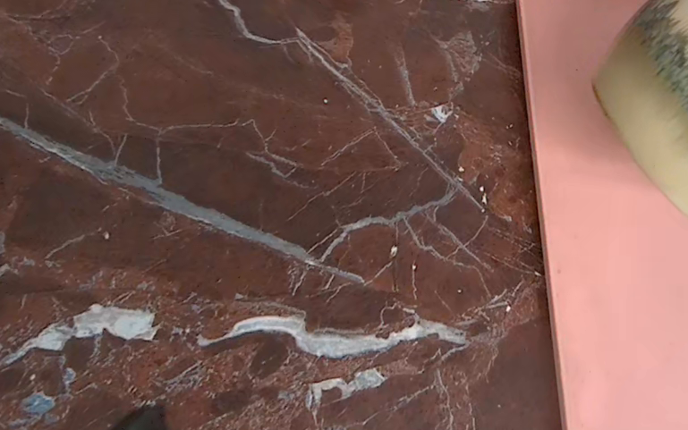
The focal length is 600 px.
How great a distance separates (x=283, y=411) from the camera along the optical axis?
0.30 meters

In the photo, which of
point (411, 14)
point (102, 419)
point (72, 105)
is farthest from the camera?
point (411, 14)

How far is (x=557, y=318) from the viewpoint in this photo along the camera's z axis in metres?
0.32

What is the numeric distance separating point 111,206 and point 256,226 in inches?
2.53

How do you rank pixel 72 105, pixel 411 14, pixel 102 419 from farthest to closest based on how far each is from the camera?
pixel 411 14 > pixel 72 105 > pixel 102 419

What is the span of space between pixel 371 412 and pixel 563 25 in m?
0.24

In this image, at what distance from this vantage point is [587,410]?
0.32 metres

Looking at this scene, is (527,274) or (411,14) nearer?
(527,274)

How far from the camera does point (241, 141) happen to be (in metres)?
0.32

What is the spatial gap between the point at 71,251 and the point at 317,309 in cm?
11.0

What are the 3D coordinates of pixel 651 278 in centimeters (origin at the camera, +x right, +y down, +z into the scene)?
(18.2, 3.6, 33.7)

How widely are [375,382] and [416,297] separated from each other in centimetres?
4.2

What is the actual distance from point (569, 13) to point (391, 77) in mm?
132

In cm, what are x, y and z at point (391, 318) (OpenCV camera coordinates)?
(2.7, 4.6, 31.4)

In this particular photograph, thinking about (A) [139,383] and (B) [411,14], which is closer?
(A) [139,383]

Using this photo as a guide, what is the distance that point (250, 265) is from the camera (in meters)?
0.31

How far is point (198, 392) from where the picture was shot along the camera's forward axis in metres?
0.30

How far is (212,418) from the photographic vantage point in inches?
11.63

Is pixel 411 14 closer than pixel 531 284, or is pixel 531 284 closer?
pixel 531 284

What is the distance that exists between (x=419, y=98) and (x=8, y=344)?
0.698ft

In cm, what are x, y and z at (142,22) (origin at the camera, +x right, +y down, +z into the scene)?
(-10.0, -9.5, 32.5)

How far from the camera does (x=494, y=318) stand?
0.32 metres

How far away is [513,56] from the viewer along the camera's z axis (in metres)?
0.36
